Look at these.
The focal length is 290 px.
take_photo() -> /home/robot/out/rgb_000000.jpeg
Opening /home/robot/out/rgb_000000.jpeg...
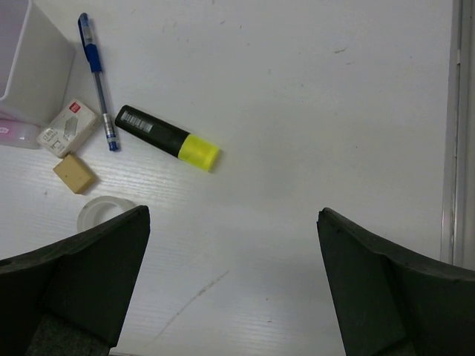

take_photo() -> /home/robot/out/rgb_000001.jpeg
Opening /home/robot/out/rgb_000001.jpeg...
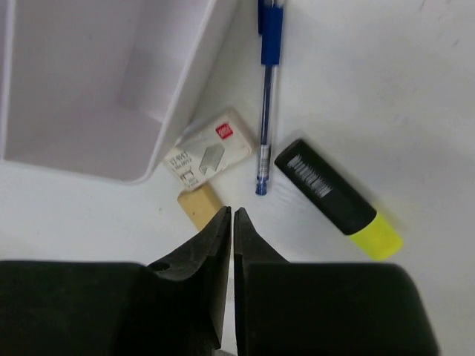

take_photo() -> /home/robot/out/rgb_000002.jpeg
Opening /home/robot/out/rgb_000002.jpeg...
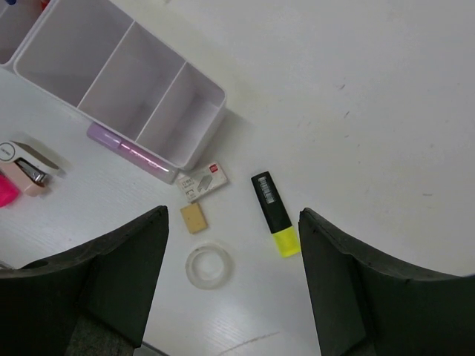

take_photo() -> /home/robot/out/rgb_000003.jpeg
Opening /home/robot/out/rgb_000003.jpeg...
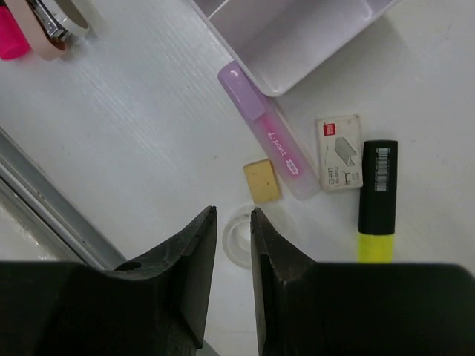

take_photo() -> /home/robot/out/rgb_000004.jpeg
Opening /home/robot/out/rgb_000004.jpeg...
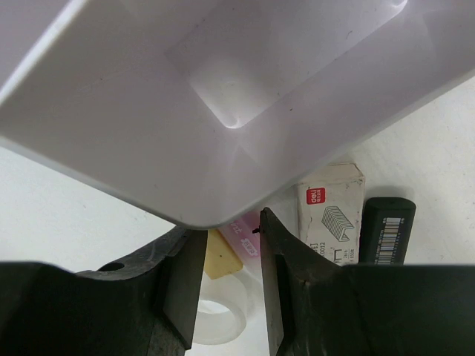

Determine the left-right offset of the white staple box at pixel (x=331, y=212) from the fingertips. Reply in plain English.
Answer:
Roughly 5 cm to the right for the white staple box at pixel (x=331, y=212).
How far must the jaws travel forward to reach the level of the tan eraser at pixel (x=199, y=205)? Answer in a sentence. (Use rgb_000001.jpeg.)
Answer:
It's 3 cm.
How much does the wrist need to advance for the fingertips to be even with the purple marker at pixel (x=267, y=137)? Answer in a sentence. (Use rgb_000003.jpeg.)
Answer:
It's 8 cm.
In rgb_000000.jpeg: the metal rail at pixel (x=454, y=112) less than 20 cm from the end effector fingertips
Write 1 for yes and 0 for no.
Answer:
0
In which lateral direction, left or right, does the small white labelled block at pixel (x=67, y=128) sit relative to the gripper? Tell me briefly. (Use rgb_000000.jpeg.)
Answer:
Hmm, left.
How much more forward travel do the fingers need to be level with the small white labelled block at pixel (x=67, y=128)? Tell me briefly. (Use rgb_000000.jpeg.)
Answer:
Looks like 13 cm.
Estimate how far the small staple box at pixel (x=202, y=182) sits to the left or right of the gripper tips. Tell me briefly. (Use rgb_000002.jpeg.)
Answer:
Approximately 4 cm to the left.
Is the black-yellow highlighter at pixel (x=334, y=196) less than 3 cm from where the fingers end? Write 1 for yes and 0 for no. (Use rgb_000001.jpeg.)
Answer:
0
